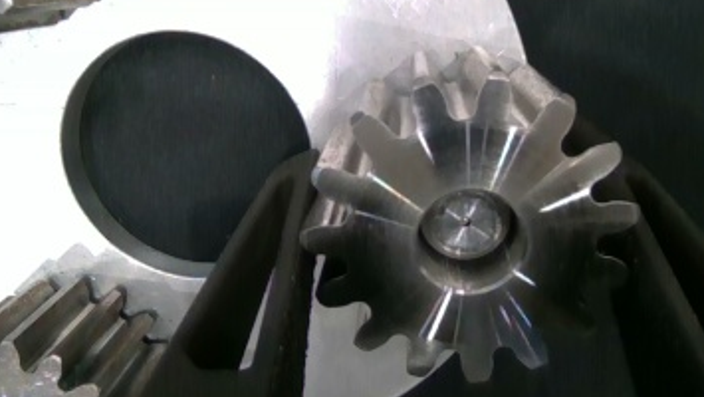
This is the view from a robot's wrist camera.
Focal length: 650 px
How much distance separates the camera from the large gear located at (459, 227)? Tell me briefly.
That's 9.5 centimeters.
What is the depth value of the point at (117, 274)? Tell me briefly.
About 13.8 centimeters.
Find the depth of the point at (197, 78). Tell me briefly.
12.8 centimeters from the camera.
